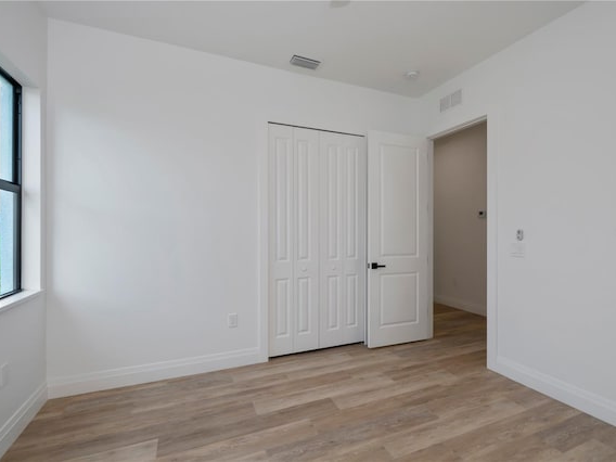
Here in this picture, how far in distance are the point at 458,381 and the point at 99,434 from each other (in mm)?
2663

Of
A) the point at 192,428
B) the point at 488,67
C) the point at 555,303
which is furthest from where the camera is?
the point at 488,67

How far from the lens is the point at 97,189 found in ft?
7.90

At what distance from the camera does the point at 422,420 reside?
79.4 inches

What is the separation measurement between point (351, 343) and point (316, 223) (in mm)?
1401

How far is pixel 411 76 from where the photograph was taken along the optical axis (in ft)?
10.3

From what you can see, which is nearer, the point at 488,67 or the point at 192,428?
the point at 192,428

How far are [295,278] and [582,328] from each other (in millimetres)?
2301

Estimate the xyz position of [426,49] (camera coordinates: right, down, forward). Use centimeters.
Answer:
(106, -163, 270)

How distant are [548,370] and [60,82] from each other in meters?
4.40

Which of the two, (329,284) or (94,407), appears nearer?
(94,407)

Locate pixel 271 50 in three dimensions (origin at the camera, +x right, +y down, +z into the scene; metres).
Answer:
(-0.33, -1.62, 2.69)

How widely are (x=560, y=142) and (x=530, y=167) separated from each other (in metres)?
0.25

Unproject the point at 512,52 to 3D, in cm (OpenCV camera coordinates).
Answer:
(177, -154, 261)

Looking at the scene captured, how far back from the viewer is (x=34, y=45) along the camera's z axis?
2103 millimetres

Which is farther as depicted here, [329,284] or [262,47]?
[329,284]

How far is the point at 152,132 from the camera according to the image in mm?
2559

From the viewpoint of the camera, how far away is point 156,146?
8.43 ft

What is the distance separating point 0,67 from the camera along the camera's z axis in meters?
1.89

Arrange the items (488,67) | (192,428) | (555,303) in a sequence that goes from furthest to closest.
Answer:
(488,67) > (555,303) > (192,428)

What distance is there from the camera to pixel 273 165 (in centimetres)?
298

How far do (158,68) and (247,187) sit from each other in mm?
1243

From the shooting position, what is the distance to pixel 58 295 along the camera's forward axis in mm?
2304
